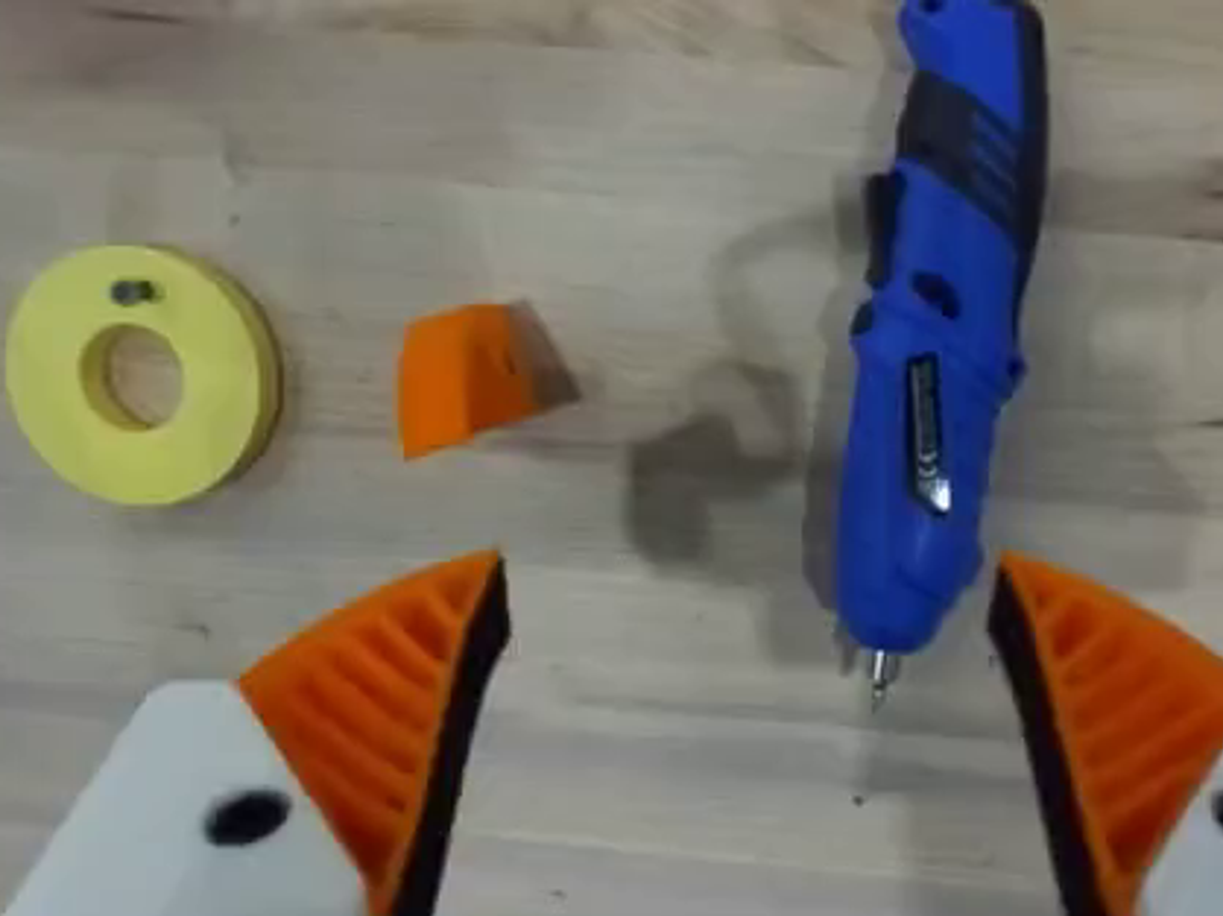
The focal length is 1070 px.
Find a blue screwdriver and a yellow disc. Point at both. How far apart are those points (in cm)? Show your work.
Blue screwdriver: at (958, 194), depth ≈ 32.2 cm
Yellow disc: at (133, 463), depth ≈ 37.2 cm
Offset in the image plane ≈ 28.7 cm
Depth offset = 37.2 - 32.2 = 5.0 cm
Total distance = √(offset in the image plane² + depth offset²) = √(28.7² + 5.0²) = 29.1 cm
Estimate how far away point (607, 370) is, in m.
0.375
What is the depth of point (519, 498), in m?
0.385
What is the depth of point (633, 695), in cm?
39.7
